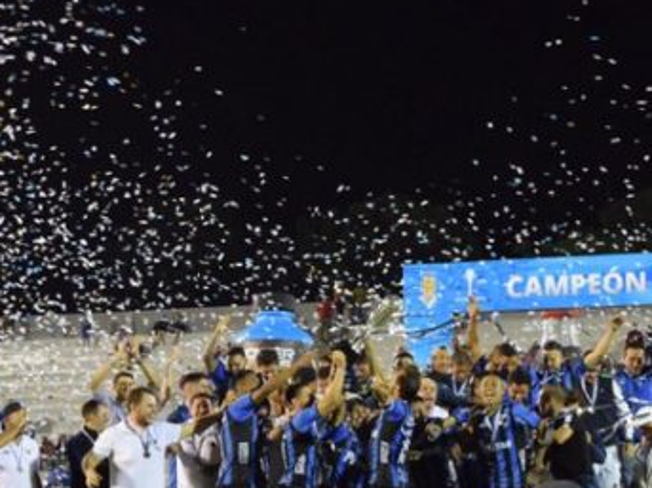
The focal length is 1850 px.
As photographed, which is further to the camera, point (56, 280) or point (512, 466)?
point (56, 280)

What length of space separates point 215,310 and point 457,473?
21311mm

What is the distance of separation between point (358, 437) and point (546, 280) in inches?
311

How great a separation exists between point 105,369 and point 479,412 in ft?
10.9

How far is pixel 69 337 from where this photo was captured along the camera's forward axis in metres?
36.9

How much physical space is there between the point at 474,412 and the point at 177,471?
260 centimetres

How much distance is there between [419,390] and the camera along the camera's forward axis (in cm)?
1532

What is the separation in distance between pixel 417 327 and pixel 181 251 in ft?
84.5

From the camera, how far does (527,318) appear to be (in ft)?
78.5

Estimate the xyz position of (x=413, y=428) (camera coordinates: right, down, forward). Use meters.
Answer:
(0.73, 1.54, 15.52)

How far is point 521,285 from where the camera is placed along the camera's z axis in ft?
74.5

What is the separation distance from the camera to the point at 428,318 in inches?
886

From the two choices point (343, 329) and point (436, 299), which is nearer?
point (436, 299)

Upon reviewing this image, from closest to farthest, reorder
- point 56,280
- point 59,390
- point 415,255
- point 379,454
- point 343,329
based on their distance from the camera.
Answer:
point 379,454, point 343,329, point 59,390, point 56,280, point 415,255

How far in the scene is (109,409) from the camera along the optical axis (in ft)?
54.4

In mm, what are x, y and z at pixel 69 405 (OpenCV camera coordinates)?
(-4983, 3137, 35853)

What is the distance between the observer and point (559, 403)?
1337 centimetres

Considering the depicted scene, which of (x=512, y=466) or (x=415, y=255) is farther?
(x=415, y=255)

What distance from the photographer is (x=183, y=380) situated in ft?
51.2

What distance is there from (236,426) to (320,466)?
748 millimetres

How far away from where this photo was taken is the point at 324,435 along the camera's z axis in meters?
15.0

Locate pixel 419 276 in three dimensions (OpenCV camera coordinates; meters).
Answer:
(1.14, 0.40, 22.80)

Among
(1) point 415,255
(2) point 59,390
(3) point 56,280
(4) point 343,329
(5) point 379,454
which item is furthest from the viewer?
(1) point 415,255
